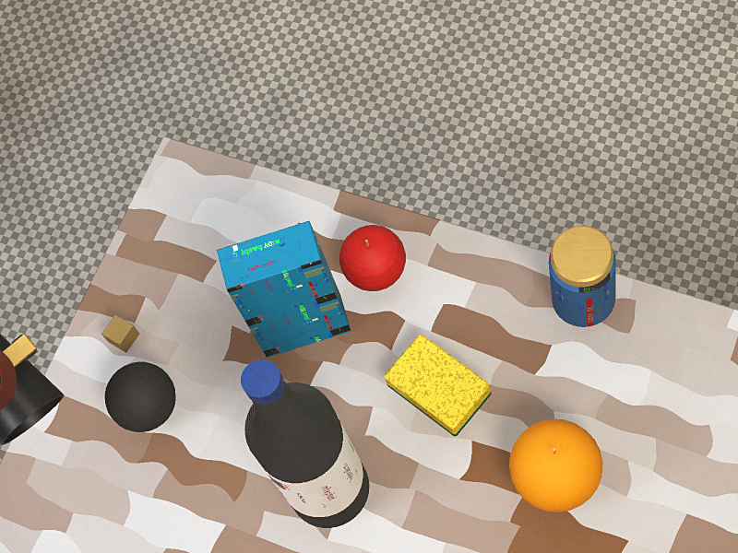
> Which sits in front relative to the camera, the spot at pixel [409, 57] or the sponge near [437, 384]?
sponge near [437, 384]
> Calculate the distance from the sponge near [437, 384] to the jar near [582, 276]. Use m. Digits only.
0.17
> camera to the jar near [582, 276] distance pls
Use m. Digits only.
1.31
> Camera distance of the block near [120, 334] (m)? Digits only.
1.45
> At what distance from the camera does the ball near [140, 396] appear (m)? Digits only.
1.38
